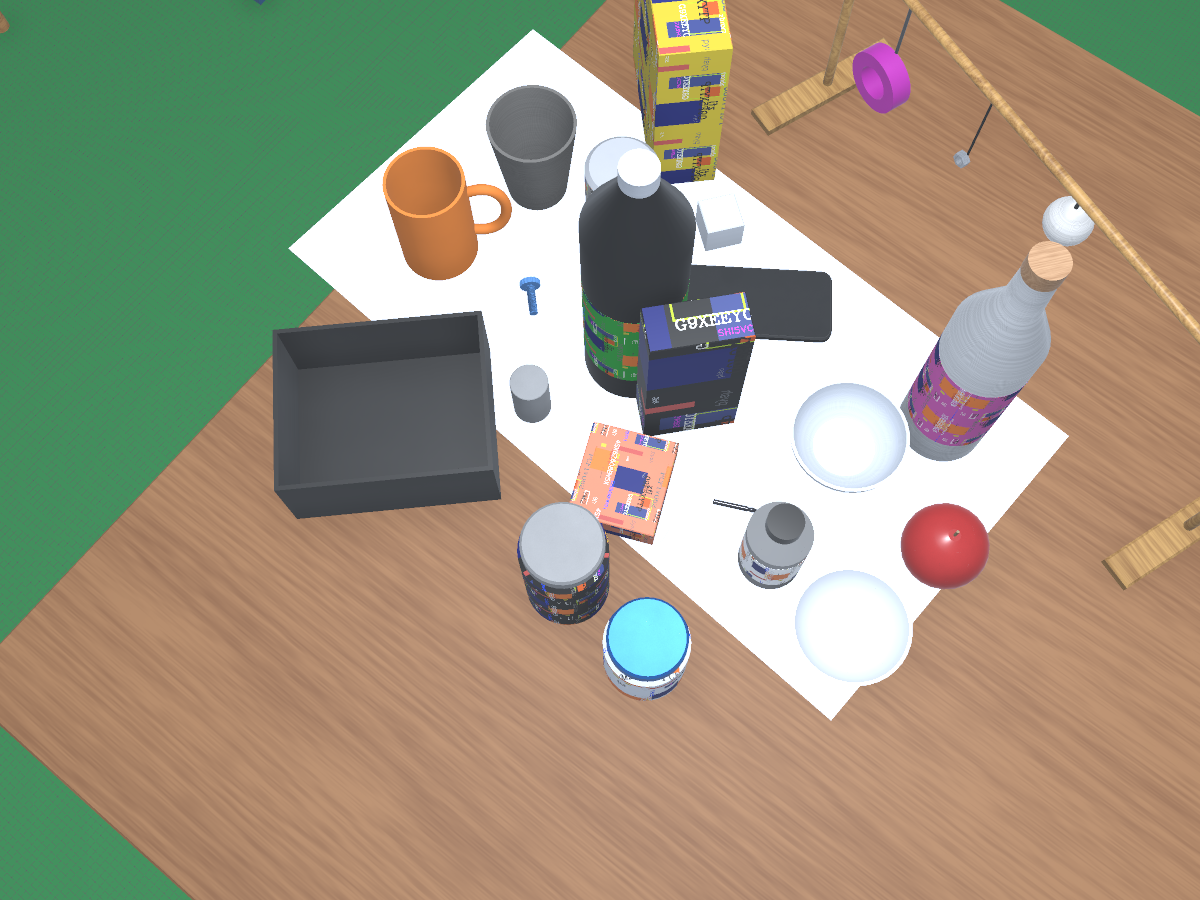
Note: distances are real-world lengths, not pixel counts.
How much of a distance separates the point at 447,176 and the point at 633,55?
0.261 m

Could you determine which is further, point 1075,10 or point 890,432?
point 1075,10

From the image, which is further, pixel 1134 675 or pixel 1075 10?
pixel 1075 10

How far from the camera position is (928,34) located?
50.04 inches

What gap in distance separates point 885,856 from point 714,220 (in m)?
0.574

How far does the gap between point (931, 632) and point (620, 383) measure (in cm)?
34.3

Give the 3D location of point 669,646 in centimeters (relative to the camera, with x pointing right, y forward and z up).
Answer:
(5.3, 96.3, -15.1)

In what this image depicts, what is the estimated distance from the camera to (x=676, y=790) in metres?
1.021

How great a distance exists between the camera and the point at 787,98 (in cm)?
123.2

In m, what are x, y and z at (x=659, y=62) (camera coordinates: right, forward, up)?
(0.049, 1.034, 0.320)

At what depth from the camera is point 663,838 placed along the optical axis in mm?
1008

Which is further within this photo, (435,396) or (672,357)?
(435,396)

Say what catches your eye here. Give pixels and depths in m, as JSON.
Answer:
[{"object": "bottle", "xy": [984, 358], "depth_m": 0.932}]

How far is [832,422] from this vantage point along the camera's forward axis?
3.688 ft

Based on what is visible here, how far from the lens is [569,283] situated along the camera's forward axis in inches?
46.38

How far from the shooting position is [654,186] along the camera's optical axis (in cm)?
86.4

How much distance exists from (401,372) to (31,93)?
56.16 inches

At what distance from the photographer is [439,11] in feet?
7.330
